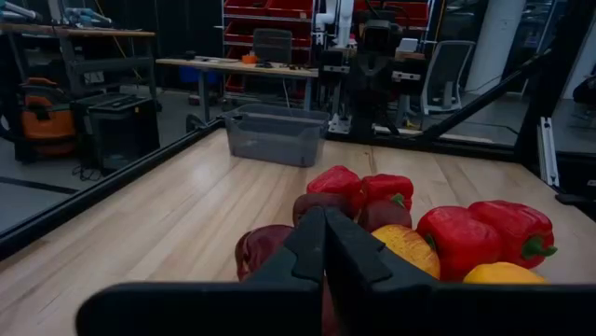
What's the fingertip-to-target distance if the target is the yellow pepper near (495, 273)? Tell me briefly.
0.212 meters from the fingertips.
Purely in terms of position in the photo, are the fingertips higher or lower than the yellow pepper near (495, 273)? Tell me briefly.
In the photo, the fingertips appear higher than the yellow pepper near (495, 273).
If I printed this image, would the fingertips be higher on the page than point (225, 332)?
Yes.
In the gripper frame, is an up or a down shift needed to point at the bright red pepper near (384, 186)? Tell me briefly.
Move the gripper down.
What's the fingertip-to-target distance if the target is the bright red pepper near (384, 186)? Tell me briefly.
0.307 meters from the fingertips.
